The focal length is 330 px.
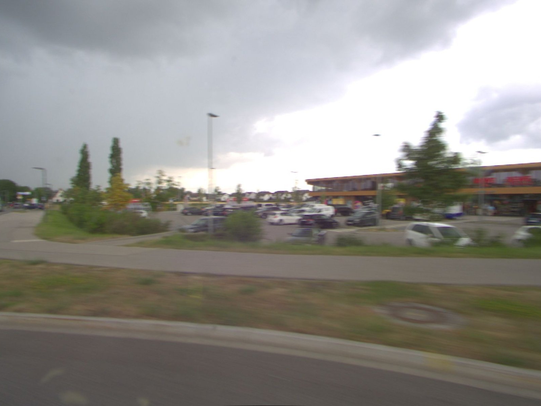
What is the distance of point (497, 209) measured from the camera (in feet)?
195

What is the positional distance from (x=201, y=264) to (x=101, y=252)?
384 centimetres

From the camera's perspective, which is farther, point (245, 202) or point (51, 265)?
point (245, 202)

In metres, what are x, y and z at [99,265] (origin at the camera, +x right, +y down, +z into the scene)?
(-4.03, 1.42, 7.70)

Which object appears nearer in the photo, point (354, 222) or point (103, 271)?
point (103, 271)

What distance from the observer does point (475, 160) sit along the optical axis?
13.4 m

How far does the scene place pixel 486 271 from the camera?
7.20 meters

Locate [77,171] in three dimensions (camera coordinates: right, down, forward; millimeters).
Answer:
(-46531, -7294, 79105)

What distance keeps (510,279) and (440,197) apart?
7.37 meters

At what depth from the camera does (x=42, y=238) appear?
14.4 m

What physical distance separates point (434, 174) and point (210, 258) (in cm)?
902

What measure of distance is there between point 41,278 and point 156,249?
4.32m

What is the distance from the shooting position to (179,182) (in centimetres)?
2173

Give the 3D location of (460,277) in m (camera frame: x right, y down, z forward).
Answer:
(3.71, 1.42, 6.57)

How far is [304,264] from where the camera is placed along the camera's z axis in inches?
315

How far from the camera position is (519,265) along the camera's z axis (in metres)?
8.00

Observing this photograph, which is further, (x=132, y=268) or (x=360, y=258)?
(x=360, y=258)

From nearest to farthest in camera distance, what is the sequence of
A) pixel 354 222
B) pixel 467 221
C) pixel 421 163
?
pixel 421 163 → pixel 354 222 → pixel 467 221

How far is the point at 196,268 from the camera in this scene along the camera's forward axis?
7.45 m

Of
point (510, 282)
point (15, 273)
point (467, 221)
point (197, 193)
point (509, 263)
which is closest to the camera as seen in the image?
point (510, 282)

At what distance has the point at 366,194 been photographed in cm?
7223

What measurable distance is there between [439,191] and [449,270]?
6708 millimetres

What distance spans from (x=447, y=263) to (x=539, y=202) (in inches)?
2213
